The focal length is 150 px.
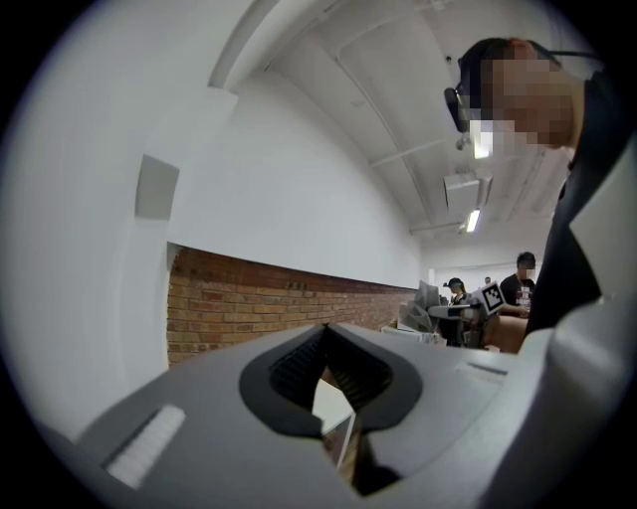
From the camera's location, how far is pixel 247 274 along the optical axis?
33.34 inches

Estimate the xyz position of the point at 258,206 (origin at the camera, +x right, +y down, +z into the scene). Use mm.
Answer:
(-333, -265, 769)

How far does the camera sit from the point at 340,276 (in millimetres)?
1224

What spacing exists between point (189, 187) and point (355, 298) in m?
1.688

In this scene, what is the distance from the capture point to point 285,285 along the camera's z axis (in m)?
1.024

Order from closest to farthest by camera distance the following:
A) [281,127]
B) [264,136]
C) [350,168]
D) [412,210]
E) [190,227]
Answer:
[190,227] → [264,136] → [281,127] → [350,168] → [412,210]

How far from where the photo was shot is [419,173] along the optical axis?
206.9 centimetres

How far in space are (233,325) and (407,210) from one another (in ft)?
11.613

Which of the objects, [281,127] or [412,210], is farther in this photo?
[412,210]

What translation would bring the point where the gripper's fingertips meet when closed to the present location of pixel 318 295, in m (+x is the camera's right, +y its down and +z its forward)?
(-0.008, 0.298, 1.132)

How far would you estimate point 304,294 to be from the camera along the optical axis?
1.134 metres

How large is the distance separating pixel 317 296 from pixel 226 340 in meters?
0.738

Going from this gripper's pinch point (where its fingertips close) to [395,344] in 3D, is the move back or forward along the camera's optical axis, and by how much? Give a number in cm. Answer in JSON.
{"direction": "back", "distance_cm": 3.9}

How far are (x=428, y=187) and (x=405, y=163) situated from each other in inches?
38.85

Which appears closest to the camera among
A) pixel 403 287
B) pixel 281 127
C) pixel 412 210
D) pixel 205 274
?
pixel 205 274

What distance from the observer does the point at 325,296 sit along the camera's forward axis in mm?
1298

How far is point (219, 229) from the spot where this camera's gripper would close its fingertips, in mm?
722

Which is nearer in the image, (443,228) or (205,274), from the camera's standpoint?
(205,274)

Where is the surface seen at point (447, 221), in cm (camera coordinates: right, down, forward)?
(331.0, -85.9, 312.7)

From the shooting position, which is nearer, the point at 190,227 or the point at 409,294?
the point at 190,227

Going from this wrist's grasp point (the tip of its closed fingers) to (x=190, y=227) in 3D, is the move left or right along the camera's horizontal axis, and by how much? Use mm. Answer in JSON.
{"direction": "left", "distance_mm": 569}

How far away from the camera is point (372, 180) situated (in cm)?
188.6

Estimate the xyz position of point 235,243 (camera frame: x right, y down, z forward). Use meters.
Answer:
(-0.409, -0.055, 0.677)

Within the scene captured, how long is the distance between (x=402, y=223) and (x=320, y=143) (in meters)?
2.337

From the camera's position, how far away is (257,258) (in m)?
0.753

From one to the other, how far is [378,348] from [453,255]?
501.0 cm

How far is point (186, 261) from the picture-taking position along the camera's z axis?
2.031 ft
